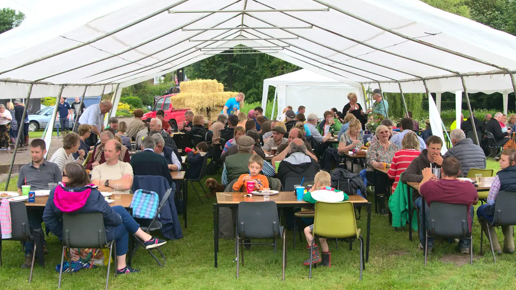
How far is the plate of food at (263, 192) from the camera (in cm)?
496.9
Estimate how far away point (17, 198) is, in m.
4.637
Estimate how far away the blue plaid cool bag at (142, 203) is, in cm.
485.5
